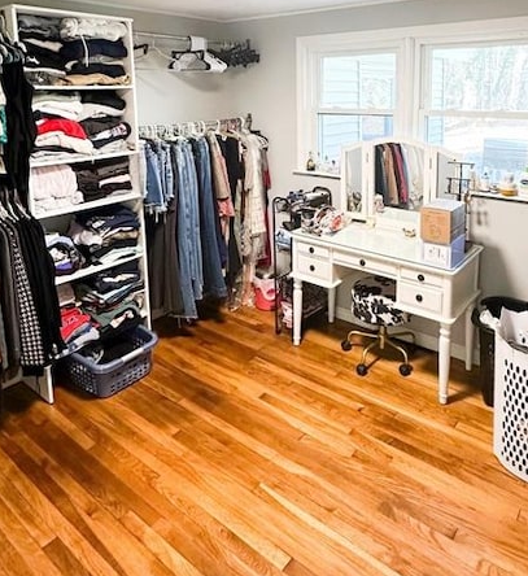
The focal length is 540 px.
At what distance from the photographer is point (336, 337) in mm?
3744

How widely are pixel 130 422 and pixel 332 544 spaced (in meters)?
1.32

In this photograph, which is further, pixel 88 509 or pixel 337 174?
pixel 337 174

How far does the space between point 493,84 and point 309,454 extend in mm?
2248

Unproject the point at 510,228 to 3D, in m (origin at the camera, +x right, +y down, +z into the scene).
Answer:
(1.43, -0.34, 2.95)

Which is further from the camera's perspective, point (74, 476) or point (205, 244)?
point (205, 244)

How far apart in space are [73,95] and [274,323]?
1.99m

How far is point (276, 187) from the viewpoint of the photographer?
417cm

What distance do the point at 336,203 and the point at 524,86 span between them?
1.44m

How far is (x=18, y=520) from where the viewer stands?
2.36 metres

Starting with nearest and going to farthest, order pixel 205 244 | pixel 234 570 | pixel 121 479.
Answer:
pixel 234 570 → pixel 121 479 → pixel 205 244

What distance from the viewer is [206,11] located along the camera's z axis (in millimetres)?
3586

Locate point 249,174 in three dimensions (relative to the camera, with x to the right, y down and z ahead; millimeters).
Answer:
(-97, -848, 3972)

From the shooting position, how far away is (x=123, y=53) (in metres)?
3.12

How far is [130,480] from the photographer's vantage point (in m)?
2.55

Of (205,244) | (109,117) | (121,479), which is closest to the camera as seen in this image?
(121,479)

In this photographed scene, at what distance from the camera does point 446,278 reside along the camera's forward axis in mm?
2748

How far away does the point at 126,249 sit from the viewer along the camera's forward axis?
11.1ft

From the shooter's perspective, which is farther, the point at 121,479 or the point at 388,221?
the point at 388,221

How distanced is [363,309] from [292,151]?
140cm

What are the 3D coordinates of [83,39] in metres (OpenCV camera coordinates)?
(-0.95, -1.33, 2.90)

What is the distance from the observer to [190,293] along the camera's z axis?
370cm

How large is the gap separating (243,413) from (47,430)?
1.00 m
